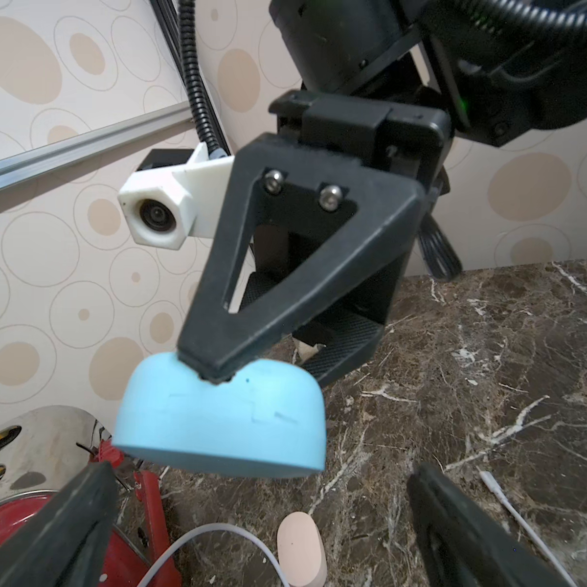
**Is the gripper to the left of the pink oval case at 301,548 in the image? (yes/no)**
yes

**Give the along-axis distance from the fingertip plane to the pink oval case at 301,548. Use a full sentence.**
The gripper's remaining advance to be level with the pink oval case at 301,548 is 10.5 centimetres.

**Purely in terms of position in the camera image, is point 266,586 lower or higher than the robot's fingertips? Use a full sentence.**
Point 266,586 is lower in the camera image.

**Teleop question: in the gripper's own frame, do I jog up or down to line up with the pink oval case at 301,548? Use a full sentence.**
To aim directly at the pink oval case at 301,548, the end effector must shift, in its own frame, down.

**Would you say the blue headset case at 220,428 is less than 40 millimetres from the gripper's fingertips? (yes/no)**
yes

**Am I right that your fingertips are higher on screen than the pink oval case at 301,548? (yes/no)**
Yes.

